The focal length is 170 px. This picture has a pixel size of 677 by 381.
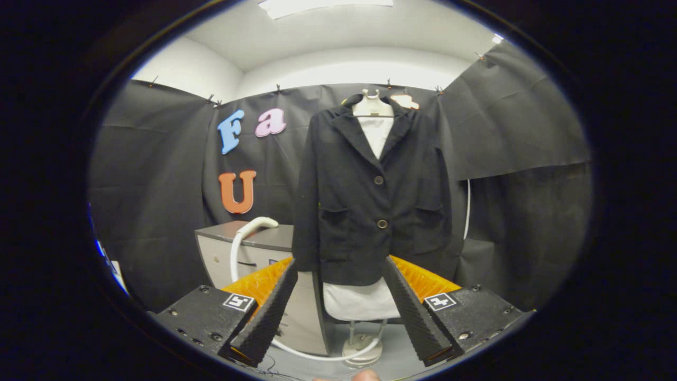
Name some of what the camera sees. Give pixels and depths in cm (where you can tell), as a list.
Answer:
- curved white hose [234,254]: 40.1 cm
- black blazer [370,196]: 44.5 cm
- white hanger [373,106]

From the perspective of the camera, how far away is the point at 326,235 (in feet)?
1.426

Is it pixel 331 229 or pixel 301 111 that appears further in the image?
pixel 301 111

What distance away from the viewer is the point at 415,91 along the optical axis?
3.076ft

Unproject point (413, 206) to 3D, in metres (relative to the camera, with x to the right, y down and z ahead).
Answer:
(0.192, 0.043, 0.438)

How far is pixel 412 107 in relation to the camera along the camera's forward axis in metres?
0.926

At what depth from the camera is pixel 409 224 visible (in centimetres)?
43.1

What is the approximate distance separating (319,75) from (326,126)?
0.944 m

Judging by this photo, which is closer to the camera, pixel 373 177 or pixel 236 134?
pixel 373 177

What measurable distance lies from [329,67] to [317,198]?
1.292 meters

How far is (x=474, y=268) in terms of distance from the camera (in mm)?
660

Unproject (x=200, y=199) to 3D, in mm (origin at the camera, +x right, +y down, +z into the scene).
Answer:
(-1009, 52, 878)

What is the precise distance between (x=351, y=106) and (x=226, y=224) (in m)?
0.807

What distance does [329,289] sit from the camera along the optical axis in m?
0.420

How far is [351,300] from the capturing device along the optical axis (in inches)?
15.85

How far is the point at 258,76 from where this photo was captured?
1.121 meters

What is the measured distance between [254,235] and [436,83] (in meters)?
1.601

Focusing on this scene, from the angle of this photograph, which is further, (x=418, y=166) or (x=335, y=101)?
(x=335, y=101)
